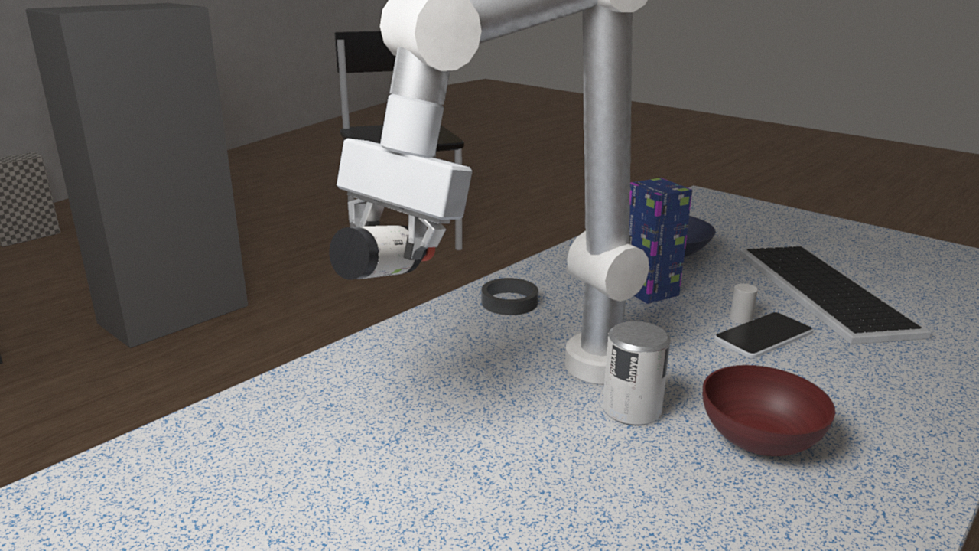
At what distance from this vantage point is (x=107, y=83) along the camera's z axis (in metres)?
2.045

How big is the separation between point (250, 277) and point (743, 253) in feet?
6.558

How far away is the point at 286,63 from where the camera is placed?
16.278 feet

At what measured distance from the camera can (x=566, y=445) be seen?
34.11 inches

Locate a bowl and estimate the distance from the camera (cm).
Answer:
[766,409], 91.9 cm

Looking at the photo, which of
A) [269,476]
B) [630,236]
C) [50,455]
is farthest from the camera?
[50,455]

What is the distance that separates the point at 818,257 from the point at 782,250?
0.064 meters

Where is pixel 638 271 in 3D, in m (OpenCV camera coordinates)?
(0.191, -0.005, 0.943)

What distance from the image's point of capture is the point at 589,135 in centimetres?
87.2

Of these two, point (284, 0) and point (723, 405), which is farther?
point (284, 0)

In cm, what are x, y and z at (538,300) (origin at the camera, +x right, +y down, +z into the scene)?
(8.0, 4.1, 120.7)

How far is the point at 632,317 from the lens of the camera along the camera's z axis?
3.848 feet

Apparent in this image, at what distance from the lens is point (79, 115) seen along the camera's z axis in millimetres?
2022

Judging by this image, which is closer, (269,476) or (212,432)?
(269,476)

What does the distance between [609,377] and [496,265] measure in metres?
2.069

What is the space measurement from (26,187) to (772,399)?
3198 mm

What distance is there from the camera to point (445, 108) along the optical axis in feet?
19.429

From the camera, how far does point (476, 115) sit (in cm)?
568.5
